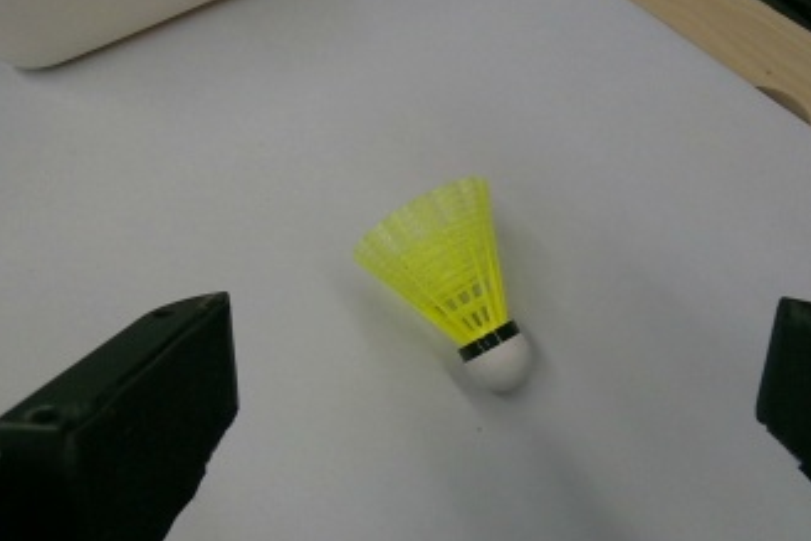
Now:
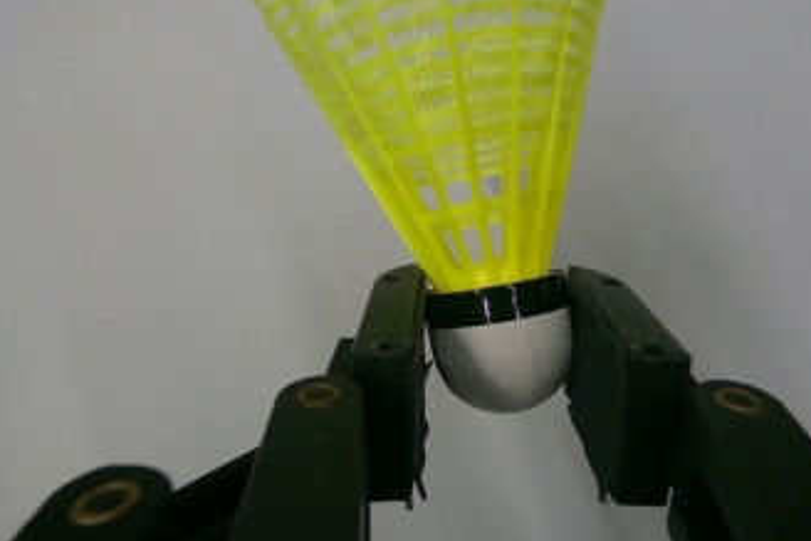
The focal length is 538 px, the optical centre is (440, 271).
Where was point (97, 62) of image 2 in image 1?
[97, 224]
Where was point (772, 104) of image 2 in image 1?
[617, 175]
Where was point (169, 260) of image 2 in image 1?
hidden
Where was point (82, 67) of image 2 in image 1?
[85, 230]
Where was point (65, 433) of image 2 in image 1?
hidden
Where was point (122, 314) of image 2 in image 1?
hidden
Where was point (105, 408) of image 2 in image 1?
hidden
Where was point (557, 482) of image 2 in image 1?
[521, 478]
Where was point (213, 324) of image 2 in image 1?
hidden
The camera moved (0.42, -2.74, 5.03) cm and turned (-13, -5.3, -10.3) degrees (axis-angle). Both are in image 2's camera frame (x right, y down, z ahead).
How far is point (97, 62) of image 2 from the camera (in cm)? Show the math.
Match in image 1: (97, 224)
Lens distortion: small
Corrected for the turn = (97, 224) rotated by (13, 5.3, 10.3) degrees = (170, 45)
Shift in x = 170 - 97 = 73 px
Pixels from centre = 170 - 440 = -270 px
Depth = (focal length × move right - pixels from centre × move ahead) / shift = (538 × 0.42 - (-270) × 5.03) / 73 = (225.96 - (-1358.1)) / 73 = 1584.06 / 73 = 21.7 cm
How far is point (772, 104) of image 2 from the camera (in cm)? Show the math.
Match in image 1: (617, 175)
Lens distortion: small
Corrected for the turn = (617, 175) rotated by (13, 5.3, 10.3) degrees = (715, 78)
Shift in x = 715 - 772 = -57 px
Pixels from centre = 715 - 440 = 275 px
Depth = (focal length × move right - pixels from centre × move ahead) / shift = (538 × 0.42 - 275 × 5.03) / (-57) = (225.96 - 1383.25) / (-57) = -1157.29 / (-57) = 20.3 cm
